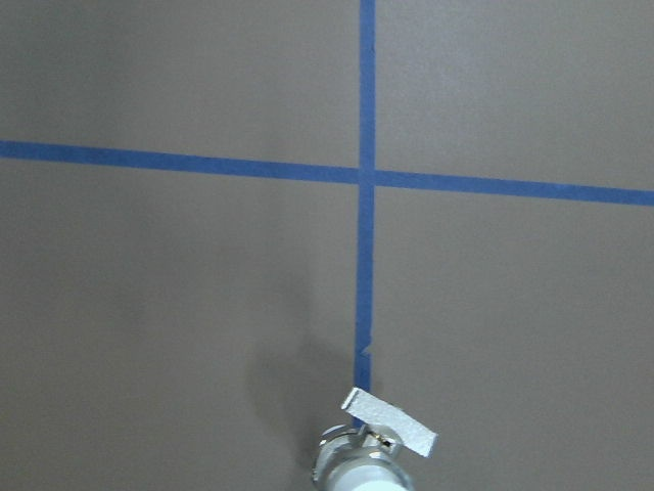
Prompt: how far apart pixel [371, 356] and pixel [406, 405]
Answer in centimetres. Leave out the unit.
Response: 3.8

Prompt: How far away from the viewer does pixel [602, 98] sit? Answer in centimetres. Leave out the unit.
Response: 33.7

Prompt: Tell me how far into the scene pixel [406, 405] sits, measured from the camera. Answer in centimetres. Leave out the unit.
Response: 30.1

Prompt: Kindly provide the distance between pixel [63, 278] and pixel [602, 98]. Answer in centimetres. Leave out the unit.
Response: 38.3

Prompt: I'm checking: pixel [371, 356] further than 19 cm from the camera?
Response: yes

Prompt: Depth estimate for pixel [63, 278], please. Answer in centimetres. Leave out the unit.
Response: 29.3

